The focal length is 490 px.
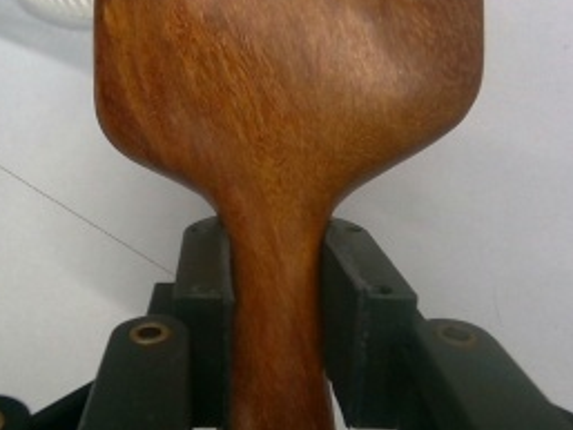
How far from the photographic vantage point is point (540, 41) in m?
0.229

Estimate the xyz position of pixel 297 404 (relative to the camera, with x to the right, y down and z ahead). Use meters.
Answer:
(0.002, 0.033, 0.083)

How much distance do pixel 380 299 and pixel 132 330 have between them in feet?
0.120

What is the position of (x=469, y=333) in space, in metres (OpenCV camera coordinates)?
(0.027, 0.017, 0.074)

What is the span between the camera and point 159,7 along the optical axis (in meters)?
0.083

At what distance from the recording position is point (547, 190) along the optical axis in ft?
0.654

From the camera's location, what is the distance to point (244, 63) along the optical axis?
8.3cm

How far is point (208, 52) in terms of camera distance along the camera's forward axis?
0.272 ft

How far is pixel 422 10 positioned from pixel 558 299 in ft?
0.443

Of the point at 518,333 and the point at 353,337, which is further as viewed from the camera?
the point at 518,333

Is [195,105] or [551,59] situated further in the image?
[551,59]

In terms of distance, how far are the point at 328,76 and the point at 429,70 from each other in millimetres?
18

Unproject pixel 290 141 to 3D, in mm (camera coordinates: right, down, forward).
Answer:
(0, -13, 86)

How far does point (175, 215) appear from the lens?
0.661 feet

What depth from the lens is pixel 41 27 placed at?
252 mm

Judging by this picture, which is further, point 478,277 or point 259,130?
point 478,277

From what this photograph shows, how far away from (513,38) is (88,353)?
8.89 inches

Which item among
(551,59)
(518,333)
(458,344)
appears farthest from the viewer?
(551,59)

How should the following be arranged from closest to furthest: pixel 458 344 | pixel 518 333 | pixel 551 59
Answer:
pixel 458 344
pixel 518 333
pixel 551 59

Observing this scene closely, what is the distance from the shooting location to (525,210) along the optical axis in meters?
0.196

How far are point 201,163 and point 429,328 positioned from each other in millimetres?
46

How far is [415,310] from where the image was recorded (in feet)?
0.245

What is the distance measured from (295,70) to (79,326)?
147mm
